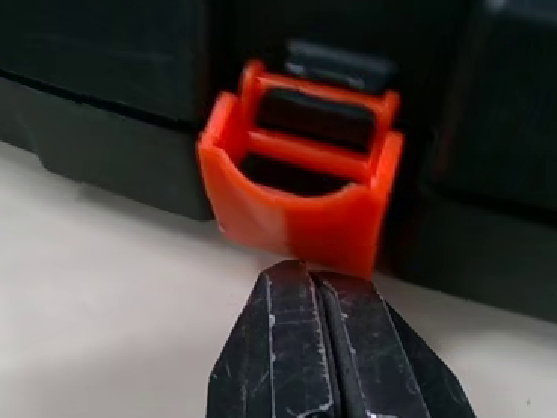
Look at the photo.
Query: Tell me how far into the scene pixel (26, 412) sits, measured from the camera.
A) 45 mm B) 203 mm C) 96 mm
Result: C) 96 mm
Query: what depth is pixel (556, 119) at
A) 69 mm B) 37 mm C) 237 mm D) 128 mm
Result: A) 69 mm
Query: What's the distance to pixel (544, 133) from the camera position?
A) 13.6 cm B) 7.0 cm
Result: B) 7.0 cm
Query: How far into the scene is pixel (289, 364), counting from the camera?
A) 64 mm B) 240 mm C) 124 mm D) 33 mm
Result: A) 64 mm
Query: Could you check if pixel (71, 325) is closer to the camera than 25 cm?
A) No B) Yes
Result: B) Yes
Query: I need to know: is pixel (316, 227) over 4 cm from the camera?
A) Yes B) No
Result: A) Yes
